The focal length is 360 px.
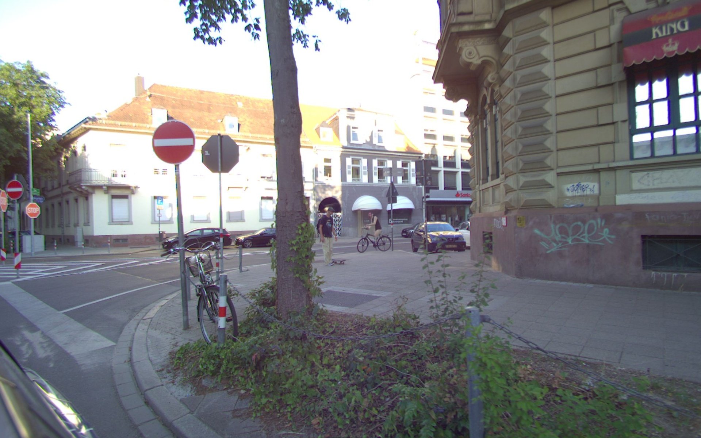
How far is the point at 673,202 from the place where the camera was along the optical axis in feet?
18.0

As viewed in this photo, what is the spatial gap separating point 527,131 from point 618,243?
2.40m

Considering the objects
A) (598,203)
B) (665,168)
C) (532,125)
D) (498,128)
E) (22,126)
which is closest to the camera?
(665,168)

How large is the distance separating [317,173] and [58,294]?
2588 centimetres

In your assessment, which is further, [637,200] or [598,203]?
[598,203]

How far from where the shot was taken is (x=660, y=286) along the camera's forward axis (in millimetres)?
5577

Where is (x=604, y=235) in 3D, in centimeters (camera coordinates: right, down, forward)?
(431, 29, 605)

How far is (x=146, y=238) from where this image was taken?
88.7 feet

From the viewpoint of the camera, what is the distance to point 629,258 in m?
5.82

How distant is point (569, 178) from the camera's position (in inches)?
256

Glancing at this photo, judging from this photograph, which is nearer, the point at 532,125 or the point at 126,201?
the point at 532,125

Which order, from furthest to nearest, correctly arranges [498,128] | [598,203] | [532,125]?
1. [498,128]
2. [532,125]
3. [598,203]

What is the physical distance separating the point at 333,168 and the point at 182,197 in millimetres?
13387

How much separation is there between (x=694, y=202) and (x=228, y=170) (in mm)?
8607

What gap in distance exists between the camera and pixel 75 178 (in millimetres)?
25560

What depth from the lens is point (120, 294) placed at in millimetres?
8185

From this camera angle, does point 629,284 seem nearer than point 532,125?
Yes

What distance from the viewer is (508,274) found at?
737 centimetres

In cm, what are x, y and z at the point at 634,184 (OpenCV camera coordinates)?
(468, -53, 590)

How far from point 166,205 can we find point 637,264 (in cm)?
2872

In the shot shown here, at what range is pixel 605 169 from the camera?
20.2 feet

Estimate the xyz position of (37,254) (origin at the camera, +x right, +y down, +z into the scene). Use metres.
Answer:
(-20.33, 2.35, 24.11)

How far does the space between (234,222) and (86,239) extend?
10449 millimetres
